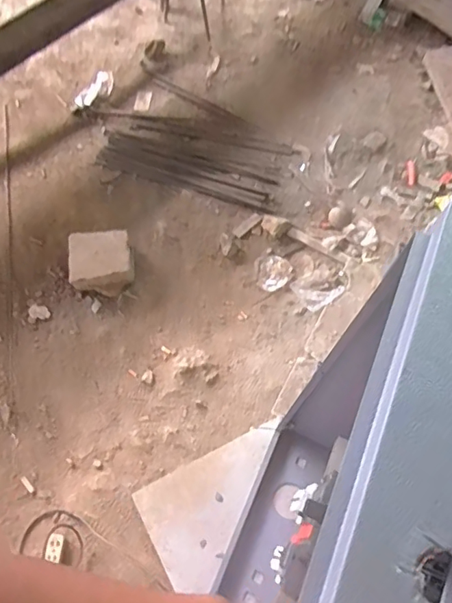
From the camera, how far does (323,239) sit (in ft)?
5.615

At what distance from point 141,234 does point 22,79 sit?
38.53 inches

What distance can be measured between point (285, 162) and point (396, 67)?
71.3 cm

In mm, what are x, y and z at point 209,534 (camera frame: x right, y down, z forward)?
(-46, 601, 1260)

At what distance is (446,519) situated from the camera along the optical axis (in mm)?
388

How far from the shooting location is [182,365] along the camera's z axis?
147.8 cm

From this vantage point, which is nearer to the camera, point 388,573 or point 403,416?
point 388,573

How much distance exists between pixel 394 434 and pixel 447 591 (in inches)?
4.49

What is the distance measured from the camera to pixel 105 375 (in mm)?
1470

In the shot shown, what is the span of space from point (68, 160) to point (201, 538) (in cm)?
138.6

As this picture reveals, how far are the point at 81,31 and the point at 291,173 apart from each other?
1.142 m

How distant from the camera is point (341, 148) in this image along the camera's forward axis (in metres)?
1.909

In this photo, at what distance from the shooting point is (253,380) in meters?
1.470

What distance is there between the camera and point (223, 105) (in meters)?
2.028

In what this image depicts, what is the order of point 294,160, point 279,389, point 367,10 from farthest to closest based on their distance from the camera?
point 367,10
point 294,160
point 279,389

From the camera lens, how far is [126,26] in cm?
225.2

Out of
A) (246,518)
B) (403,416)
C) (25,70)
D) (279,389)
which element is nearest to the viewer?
(403,416)

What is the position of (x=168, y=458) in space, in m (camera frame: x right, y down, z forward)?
(-0.163, 0.436, 1.359)

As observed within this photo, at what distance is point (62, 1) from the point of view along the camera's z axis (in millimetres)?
1668

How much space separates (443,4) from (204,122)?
43.71 inches

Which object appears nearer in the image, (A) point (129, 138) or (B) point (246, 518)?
(B) point (246, 518)

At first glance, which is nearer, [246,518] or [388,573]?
[388,573]

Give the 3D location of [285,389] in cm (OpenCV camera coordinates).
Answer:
(16.6, 25.7, 145.7)
